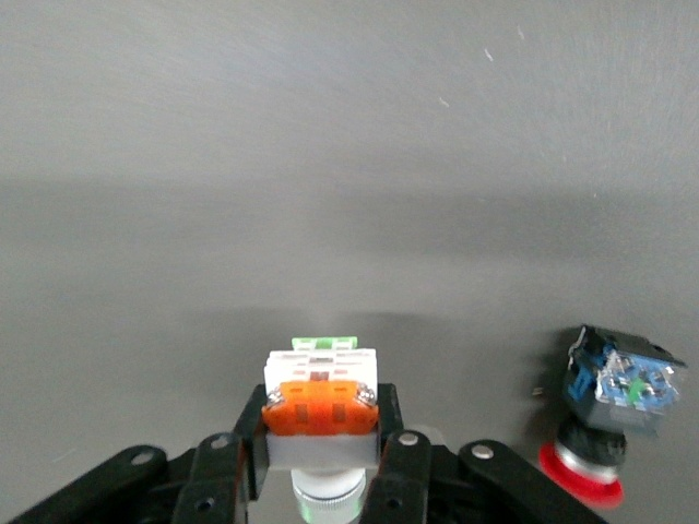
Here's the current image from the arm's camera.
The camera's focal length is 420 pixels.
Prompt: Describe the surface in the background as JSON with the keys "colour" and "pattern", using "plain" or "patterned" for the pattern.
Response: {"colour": "grey", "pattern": "plain"}

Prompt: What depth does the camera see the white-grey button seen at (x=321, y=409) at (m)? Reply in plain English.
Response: I'd say 0.124 m.

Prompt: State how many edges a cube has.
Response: A cube has 12 edges.

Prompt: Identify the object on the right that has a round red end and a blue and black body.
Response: It looks like a red mushroom-head push button, the kind used as an emergency stop.

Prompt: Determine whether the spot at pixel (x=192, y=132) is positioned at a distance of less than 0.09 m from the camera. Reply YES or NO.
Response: NO.

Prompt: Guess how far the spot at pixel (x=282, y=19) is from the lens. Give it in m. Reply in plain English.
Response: Estimated at 0.170 m.

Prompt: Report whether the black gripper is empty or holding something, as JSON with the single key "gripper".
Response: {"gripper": "holding something"}

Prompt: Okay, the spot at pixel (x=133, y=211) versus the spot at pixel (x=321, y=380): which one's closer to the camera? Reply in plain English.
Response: The spot at pixel (x=321, y=380) is in front.

